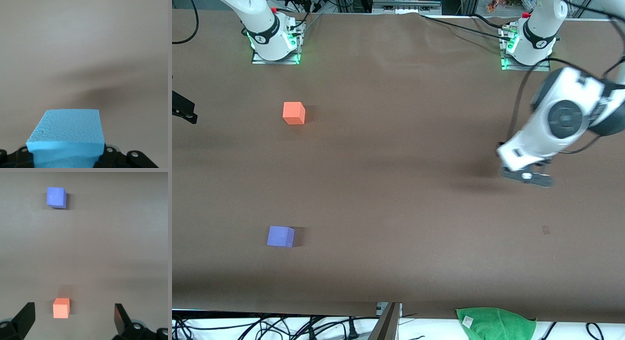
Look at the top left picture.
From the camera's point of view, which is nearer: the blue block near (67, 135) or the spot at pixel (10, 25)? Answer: the blue block near (67, 135)
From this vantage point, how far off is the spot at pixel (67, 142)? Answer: 100 millimeters
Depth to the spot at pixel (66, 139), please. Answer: 103 millimeters
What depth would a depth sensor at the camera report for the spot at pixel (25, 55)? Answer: 313 millimeters
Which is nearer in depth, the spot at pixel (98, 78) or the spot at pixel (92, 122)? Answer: the spot at pixel (92, 122)
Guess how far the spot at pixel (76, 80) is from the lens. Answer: 327 millimeters
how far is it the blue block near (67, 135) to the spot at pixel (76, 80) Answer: 224 millimeters
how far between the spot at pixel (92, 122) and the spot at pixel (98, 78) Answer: 203 millimeters
